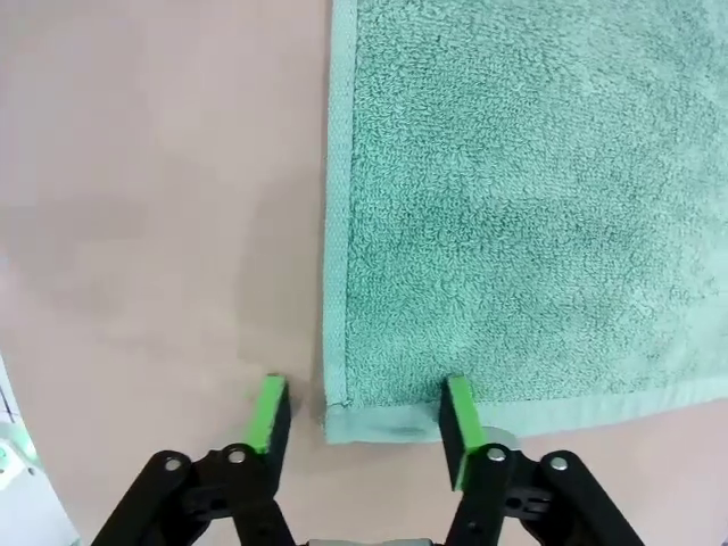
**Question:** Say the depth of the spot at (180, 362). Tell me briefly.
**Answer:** In this image, the depth of the spot at (180, 362) is roughly 14.5cm.

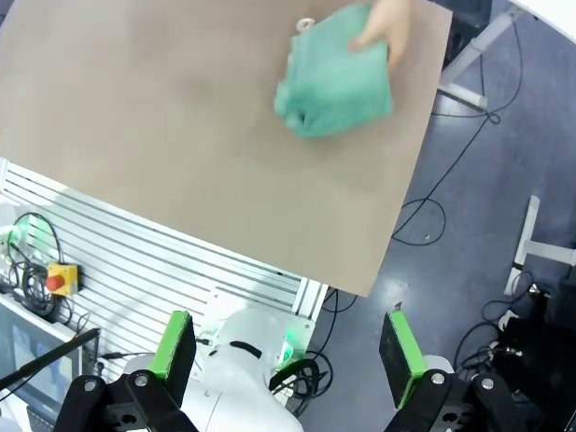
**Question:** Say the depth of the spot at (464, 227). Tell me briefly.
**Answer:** In this image, the depth of the spot at (464, 227) is roughly 141.9cm.

